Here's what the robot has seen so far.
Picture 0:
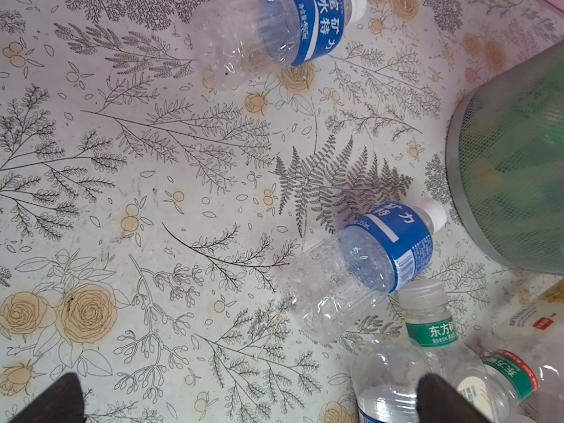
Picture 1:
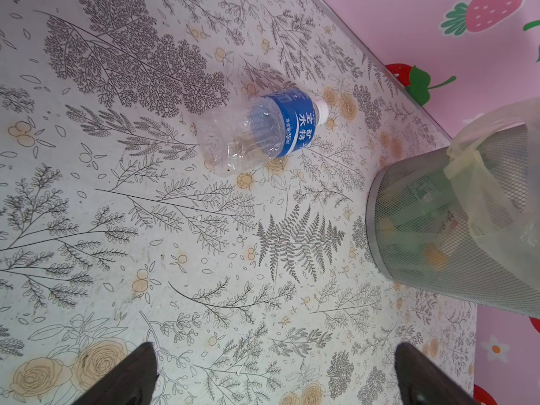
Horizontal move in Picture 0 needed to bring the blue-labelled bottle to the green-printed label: right.
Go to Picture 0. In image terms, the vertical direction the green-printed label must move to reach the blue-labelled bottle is up.
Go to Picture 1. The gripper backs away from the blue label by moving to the left.
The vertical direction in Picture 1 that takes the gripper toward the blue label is up.
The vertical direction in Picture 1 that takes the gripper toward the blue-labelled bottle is up.
